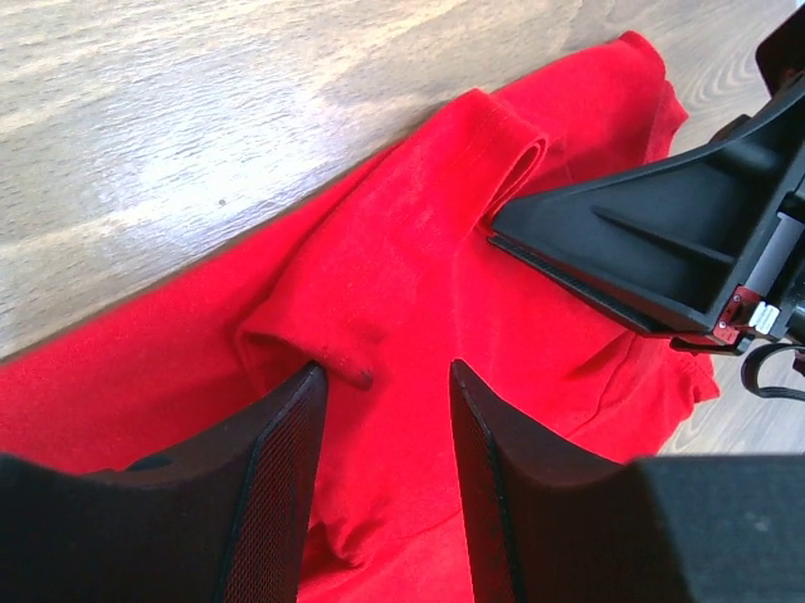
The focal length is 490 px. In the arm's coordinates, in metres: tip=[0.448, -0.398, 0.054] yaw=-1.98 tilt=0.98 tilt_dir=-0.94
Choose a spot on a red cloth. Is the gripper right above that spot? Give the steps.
Red cloth: pixel (381, 283)
Going straight down, the gripper lands at: (374, 366)
Error right in the picture: about 0.004 m
Error up in the picture: about 0.026 m
Picture right, in the arm's axes = (cos(yaw), sin(yaw)) = (cos(-1.98), sin(-1.98)) = (-0.398, -0.917)
Picture up, in the arm's axes = (-sin(yaw), cos(yaw)) = (0.917, -0.398)
Move = error right * picture right + error up * picture up = 0.004 * (-0.398, -0.917) + 0.026 * (0.917, -0.398) = (0.022, -0.014) m
New position = tip + move = (0.448, -0.398) + (0.022, -0.014) = (0.470, -0.412) m
Length of the move = sqrt(0.022^2 + (-0.014)^2) = 0.026 m
Lined up (within 0.02 m)? 0.026 >= 0.02, so no
